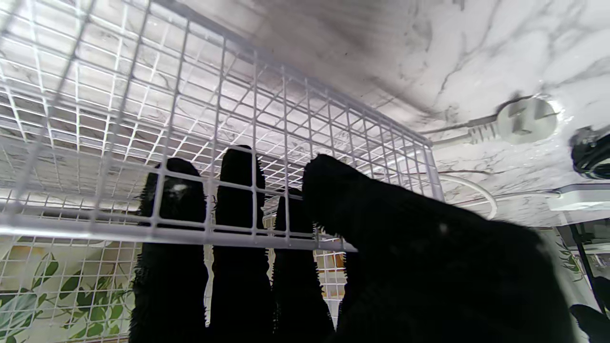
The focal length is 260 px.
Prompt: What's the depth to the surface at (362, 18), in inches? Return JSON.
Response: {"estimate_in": 4.7}

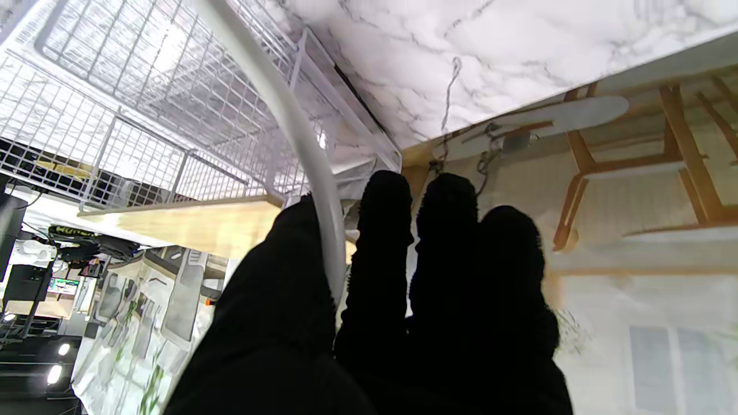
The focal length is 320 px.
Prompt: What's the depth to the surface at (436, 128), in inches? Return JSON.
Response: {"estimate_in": 17.0}

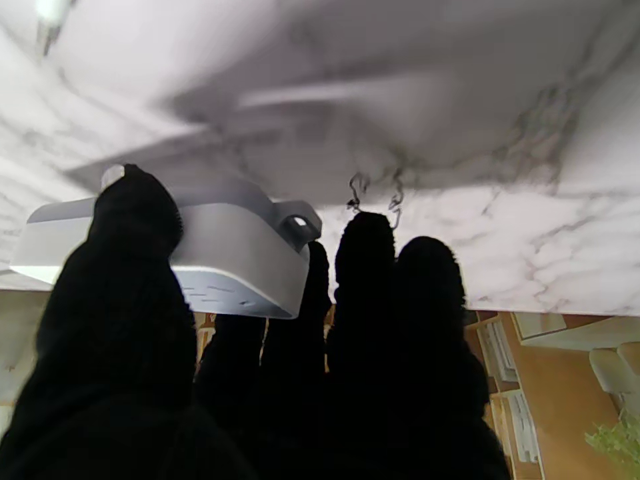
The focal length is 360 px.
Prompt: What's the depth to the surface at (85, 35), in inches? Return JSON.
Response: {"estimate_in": 3.2}

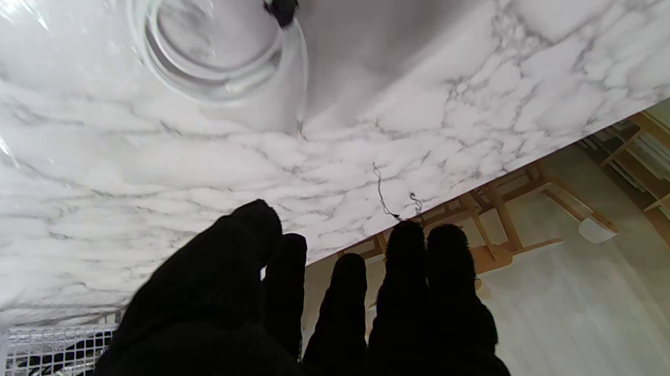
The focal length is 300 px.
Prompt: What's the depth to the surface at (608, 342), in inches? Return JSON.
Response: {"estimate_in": 18.6}

